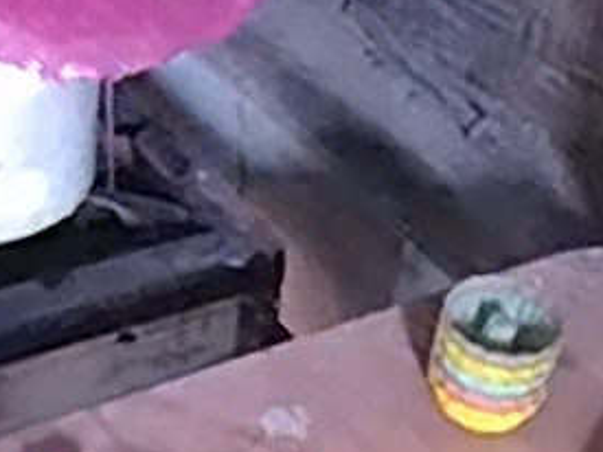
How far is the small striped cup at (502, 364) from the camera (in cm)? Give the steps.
Edges: (493, 273), (493, 435)
Actual size ≈ 8.6 cm
Size in the image = 435 − 273 = 162 px
Focal length ≈ 1510 px
Distance from the camera = focal length × actual size ÷ size in the image = 1510 × 8.6 ÷ 162 = 80.2 cm
